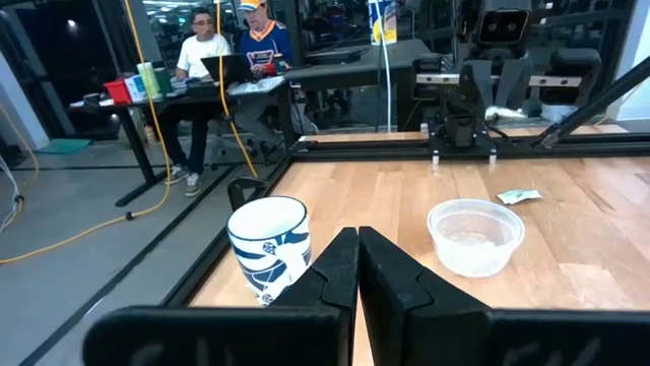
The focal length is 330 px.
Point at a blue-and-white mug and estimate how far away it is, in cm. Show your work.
Location: (267, 223)
Opposite edges: (238, 261), (309, 234)
Apparent span = sqrt((309 - 238)^2 + (261 - 234)^2) = 76 px
True span: about 7.7 cm
Depth = focal length * true span / apparent span = 330 * 7.7 / 76 = 33.4 cm
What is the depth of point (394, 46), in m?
1.262
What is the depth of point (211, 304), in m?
0.390
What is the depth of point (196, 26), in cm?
265.0
